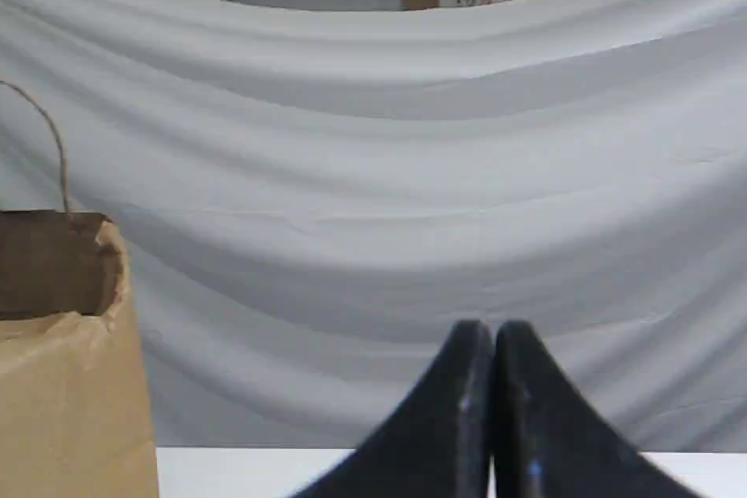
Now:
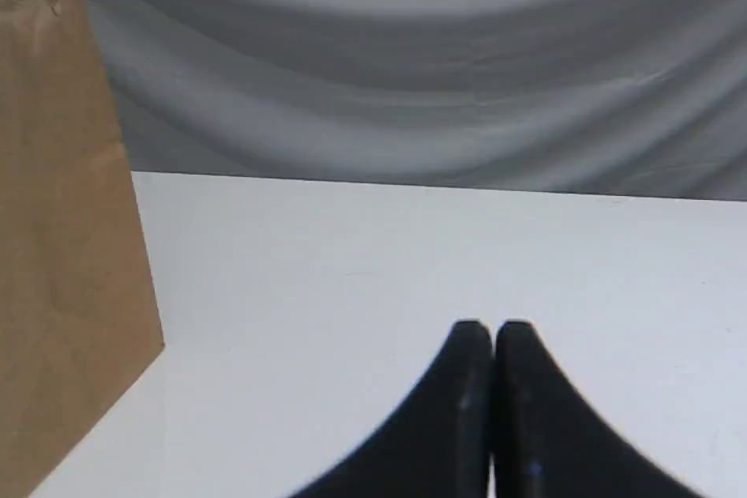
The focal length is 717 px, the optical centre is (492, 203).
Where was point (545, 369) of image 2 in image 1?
on the gripper
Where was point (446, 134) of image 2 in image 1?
hidden
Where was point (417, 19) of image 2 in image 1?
[433, 270]
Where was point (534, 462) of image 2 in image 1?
on the gripper
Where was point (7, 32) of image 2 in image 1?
[66, 355]
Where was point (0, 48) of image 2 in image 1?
[58, 370]
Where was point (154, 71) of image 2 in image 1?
[181, 331]
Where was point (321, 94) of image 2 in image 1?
[341, 345]
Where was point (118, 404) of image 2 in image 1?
out of view
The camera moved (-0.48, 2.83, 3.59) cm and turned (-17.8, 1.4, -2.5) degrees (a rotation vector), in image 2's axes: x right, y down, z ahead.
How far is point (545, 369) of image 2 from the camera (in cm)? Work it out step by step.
Same point in image 1: it moves with the camera, so can't triangulate
Depth by eye ≈ 9.7 cm
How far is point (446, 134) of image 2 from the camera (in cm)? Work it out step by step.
Same point in image 1: hidden, so can't triangulate
Depth by eye ≈ 130.4 cm
